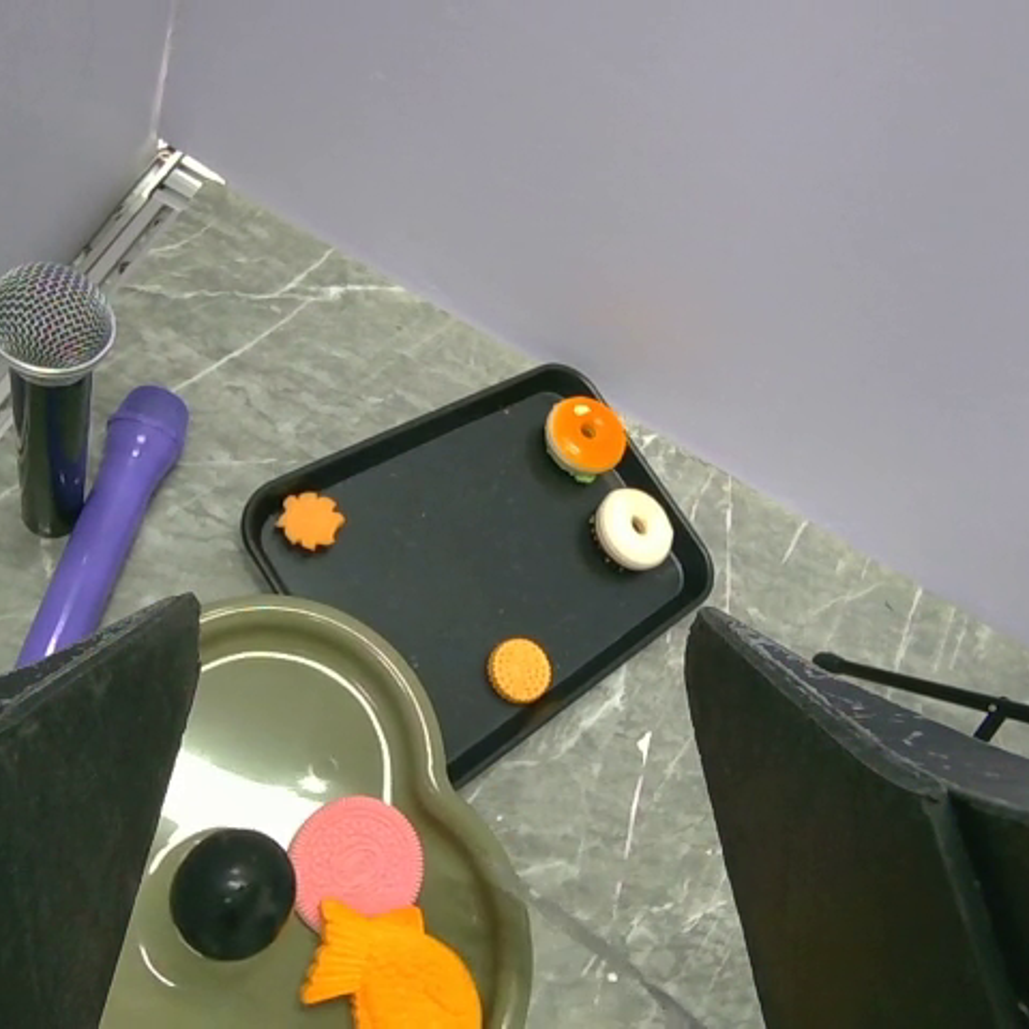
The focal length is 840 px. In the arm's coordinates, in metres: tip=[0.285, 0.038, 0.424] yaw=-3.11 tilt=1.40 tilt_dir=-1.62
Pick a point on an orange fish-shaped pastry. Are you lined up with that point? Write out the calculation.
Orange fish-shaped pastry: pixel (401, 976)
Where the gripper would land if lowered straight down: (255, 780)
Offset right in the picture ≈ 0.048 m
Offset up in the picture ≈ -0.057 m
Picture right, in the arm's axes = (cos(yaw), sin(yaw)) = (cos(-3.11), sin(-3.11)) = (-1.000, -0.032)
Picture up, in the arm's axes = (-sin(yaw), cos(yaw)) = (0.032, -1.000)
Move = offset right × picture right + offset up × picture up = 0.048 × (-1.000, -0.032) + (-0.057) × (0.032, -1.000) = (-0.050, 0.055) m
Target = tip + move = (0.285, 0.038) + (-0.050, 0.055) = (0.235, 0.093) m
Distance to move = √((-0.050)² + 0.055²) = 0.074 m
Lined up (within 0.02 m)? 0.074 ≥ 0.02, so no
